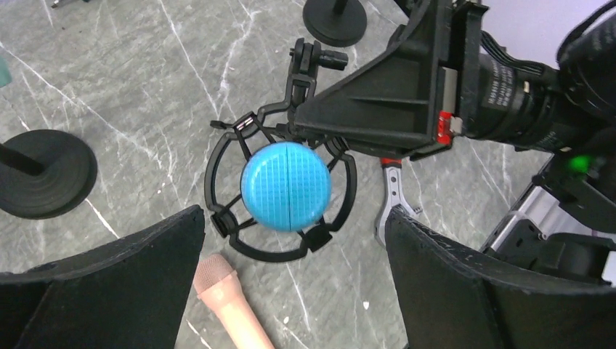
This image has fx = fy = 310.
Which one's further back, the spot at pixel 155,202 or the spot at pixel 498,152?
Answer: the spot at pixel 498,152
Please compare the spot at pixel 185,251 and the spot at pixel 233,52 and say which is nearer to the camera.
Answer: the spot at pixel 185,251
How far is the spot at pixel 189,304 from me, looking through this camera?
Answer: 0.37 m
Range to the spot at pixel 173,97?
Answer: 0.44 m
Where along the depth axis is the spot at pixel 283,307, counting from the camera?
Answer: 0.39 m
